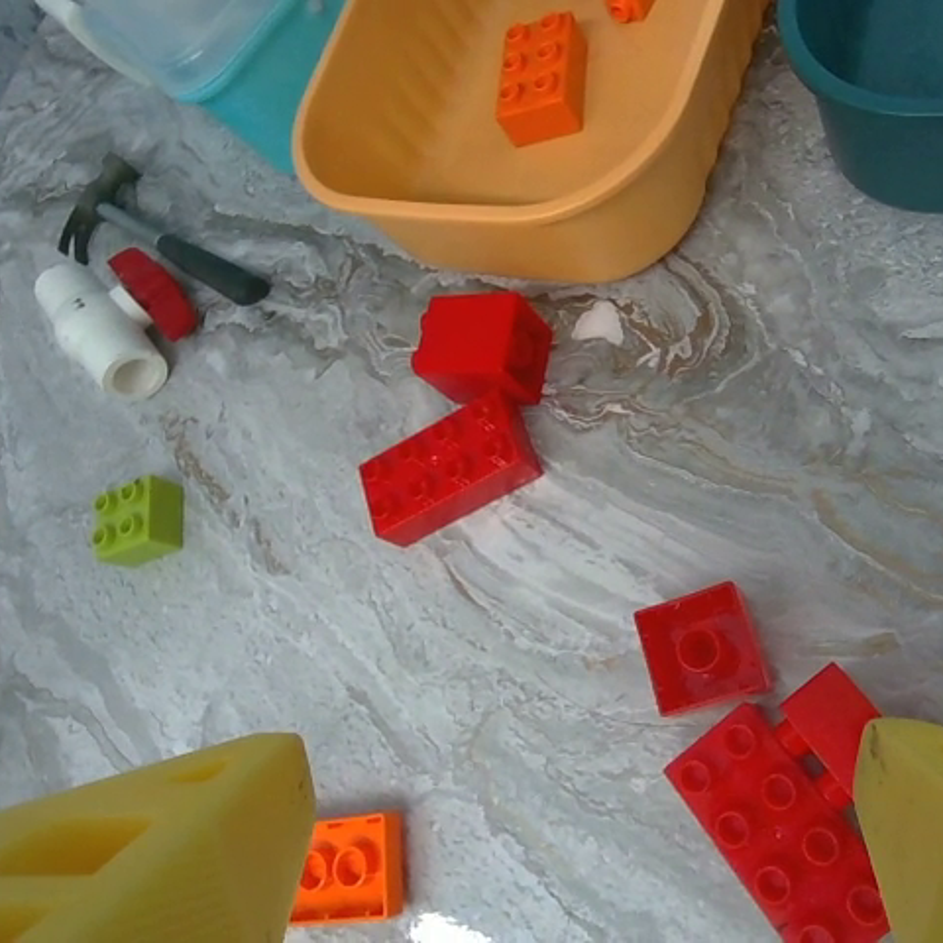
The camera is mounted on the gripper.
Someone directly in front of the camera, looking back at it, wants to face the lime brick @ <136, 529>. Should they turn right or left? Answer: right
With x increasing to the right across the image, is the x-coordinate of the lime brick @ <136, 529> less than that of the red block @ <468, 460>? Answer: yes
